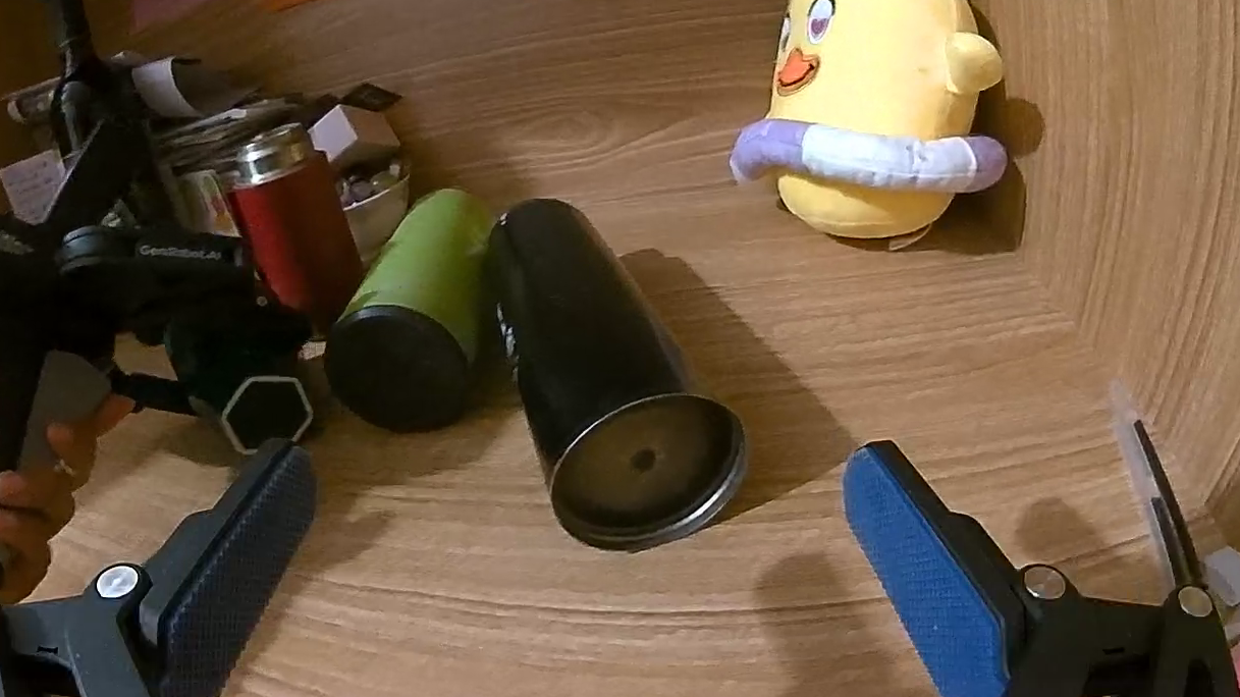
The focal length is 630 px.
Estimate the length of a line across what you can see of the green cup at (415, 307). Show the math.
Actual size ~ 5.9 cm
Endpoints: (356, 291), (485, 327)
Size in the image = sqrt((485 - 356)**2 + (327 - 291)**2) = 134 px
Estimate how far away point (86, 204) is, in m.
0.197
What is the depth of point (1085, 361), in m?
0.212
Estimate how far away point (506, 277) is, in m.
0.275
